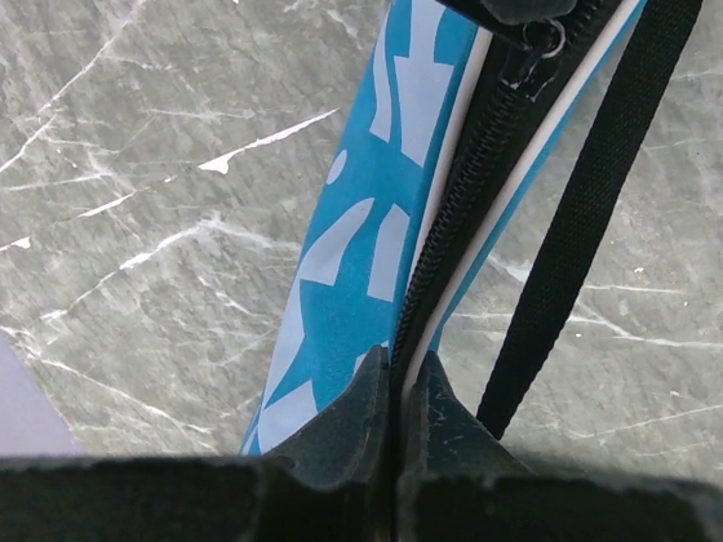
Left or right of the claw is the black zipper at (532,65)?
From what I can see, right.
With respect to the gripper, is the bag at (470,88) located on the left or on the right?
Right, as far as I can tell.
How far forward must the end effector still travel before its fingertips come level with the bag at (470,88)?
About 0.9 centimeters along the axis.
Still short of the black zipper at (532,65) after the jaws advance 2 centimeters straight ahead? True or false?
False.
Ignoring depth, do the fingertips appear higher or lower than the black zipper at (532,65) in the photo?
In the photo, the fingertips appear lower than the black zipper at (532,65).
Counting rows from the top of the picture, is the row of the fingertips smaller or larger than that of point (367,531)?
The row number is smaller for the fingertips.
